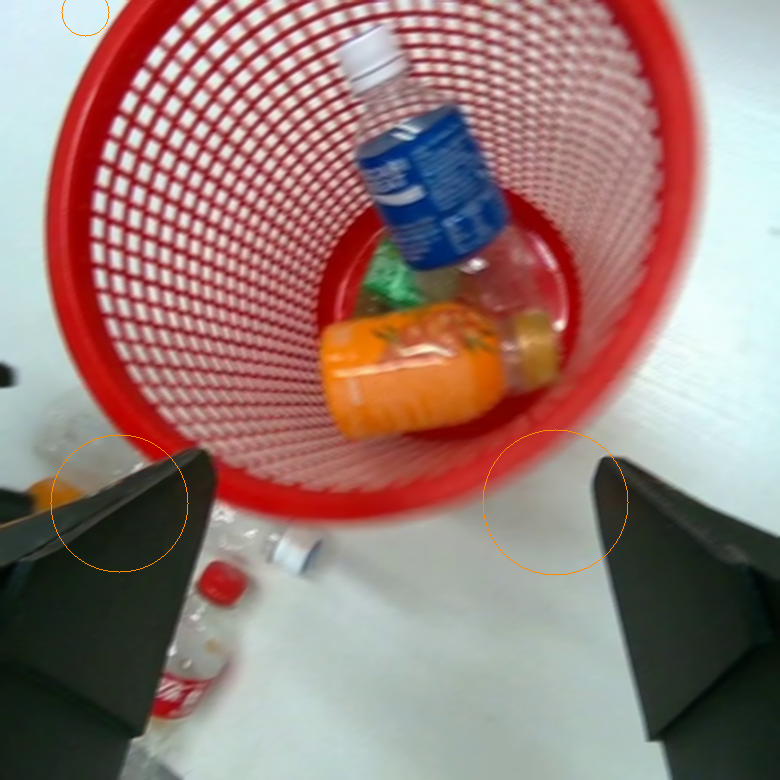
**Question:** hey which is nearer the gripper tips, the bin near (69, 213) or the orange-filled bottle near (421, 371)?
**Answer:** the orange-filled bottle

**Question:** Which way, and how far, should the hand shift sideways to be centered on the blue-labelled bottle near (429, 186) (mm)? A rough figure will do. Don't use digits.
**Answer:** five millimetres to the right

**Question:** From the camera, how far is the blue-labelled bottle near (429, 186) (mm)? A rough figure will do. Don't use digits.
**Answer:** three hundred nine millimetres

